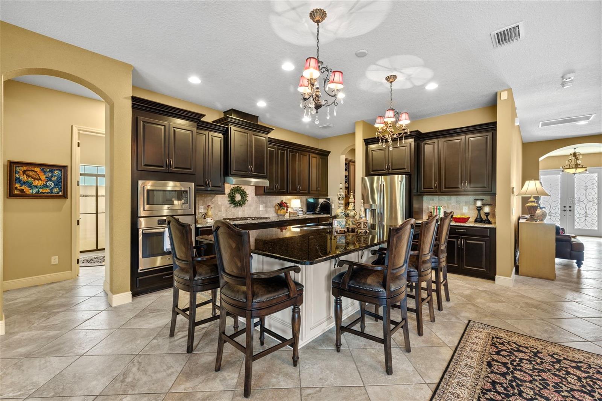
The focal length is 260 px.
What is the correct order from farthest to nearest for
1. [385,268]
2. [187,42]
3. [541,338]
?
[187,42] > [541,338] > [385,268]

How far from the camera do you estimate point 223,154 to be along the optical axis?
479cm

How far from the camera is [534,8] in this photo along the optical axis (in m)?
2.29

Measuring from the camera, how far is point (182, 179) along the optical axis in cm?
385

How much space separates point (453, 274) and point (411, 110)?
120 inches

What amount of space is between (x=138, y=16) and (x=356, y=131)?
166 inches

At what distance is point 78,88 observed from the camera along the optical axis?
12.7 feet

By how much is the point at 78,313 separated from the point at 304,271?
2.64 m

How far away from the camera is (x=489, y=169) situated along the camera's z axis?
443cm

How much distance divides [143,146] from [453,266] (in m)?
5.17

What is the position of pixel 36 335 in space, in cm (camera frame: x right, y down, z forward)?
(-243, 124, 240)

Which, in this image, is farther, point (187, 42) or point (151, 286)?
point (151, 286)

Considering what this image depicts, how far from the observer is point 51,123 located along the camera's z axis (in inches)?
156

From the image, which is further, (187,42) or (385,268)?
(187,42)

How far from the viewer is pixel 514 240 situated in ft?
16.1

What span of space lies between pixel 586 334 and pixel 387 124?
9.81ft

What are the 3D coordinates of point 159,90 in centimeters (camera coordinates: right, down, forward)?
(-220, -171, 408)

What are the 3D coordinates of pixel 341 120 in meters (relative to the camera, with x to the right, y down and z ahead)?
(0.88, -1.71, 5.62)

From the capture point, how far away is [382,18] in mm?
2424

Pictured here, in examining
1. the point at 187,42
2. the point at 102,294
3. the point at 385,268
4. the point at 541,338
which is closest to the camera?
the point at 385,268

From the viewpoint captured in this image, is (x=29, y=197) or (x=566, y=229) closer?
(x=29, y=197)

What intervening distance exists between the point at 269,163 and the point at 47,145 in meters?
3.57

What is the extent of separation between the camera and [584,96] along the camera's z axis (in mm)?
4211
